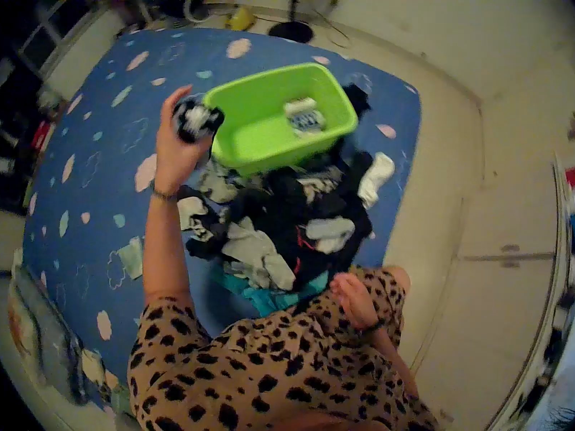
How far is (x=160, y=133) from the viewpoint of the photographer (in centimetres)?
26.0

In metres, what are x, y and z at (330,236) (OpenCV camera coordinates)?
(0.103, 0.051, 0.522)

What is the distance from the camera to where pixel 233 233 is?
0.497 metres

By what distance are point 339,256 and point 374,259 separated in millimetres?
137

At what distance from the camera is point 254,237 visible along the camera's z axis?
1.675 feet

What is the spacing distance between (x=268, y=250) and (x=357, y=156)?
385mm

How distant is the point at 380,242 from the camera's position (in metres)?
0.605

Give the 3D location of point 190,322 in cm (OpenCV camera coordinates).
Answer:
(-15.1, 16.3, 28.7)

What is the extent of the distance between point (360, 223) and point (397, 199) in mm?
164

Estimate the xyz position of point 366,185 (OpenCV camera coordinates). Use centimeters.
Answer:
(22.0, -8.3, 58.5)

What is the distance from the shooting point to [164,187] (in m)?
0.281

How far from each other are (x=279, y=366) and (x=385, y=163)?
581 mm

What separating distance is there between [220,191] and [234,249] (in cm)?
18.9

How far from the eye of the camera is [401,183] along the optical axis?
0.636 metres

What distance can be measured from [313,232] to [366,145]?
0.343m

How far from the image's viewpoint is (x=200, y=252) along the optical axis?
1.921 ft

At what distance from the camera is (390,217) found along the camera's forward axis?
61.7 cm

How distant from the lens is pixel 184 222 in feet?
1.904
